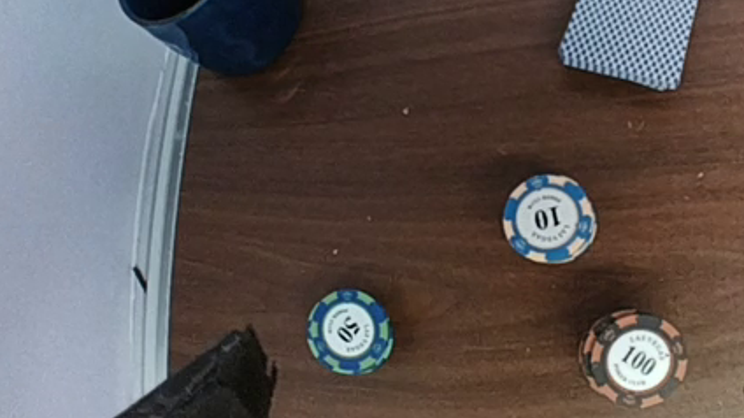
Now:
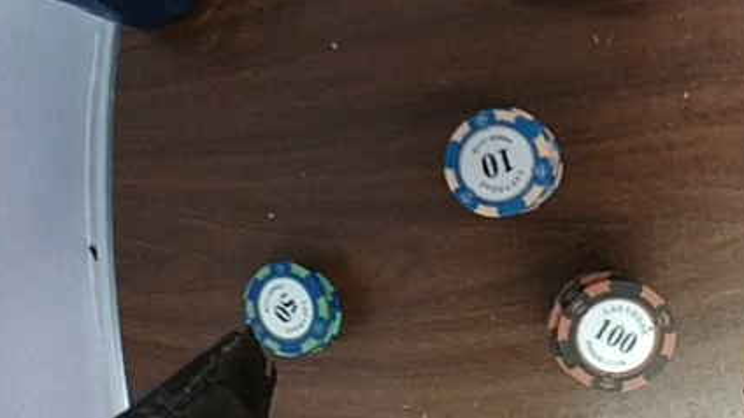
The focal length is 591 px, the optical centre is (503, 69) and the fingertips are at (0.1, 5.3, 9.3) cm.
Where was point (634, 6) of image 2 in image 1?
[662, 99]
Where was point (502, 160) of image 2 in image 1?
[552, 216]
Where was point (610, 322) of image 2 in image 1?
[634, 348]
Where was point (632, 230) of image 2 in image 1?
[650, 283]
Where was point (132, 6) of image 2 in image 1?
[221, 54]
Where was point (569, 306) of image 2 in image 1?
[602, 334]
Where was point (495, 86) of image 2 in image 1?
[544, 157]
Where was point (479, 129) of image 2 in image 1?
[534, 189]
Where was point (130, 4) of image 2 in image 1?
[220, 52]
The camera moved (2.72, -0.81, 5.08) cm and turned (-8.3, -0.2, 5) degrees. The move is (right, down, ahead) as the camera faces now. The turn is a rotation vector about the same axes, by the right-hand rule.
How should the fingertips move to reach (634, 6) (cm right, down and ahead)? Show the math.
Match in image 1: (662, 99)
Lens distortion: too large to triangulate
Estimated depth: about 25.1 cm
Right of the camera: about 5.7 cm
Down from the camera: about -2.8 cm
Offset = (right, down, depth) - fingertips = (5.7, -2.8, 25.1) - (0.1, 5.3, 9.3) = (5.6, -8.1, 15.8) cm
Would the fingertips close on that exact spot? no
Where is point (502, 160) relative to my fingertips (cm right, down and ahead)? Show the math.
Match in image 1: (552, 216)
Lens distortion: small
Corrected for the turn = (552, 216) rotated by (8.3, 0.2, -5) degrees = (562, 123)
Parallax in x = 562 - 502 = 60 px
Pixels from centre = 562 - 503 = 59 px
Depth = (focal length * move right - pixels from centre * move ahead) / parallax = (591 * 2.72 - 59 * 5.08) / 60 = (1607.52 - 299.72) / 60 = 1307.8 / 60 = 21.8 cm
Right of the camera = (x - centre x) * depth / focal length = (502 - 503) * 21.8 / 591 = 0.0 cm
Down from the camera = (y - centre y) * depth / focal length = (160 - 69) * 21.8 / 591 = 3.4 cm
Offset = (right, down, depth) - fingertips = (0.0, 3.4, 21.8) - (0.1, 5.3, 9.3) = (-0.1, -1.9, 12.5) cm
Would the fingertips close on that exact spot? no
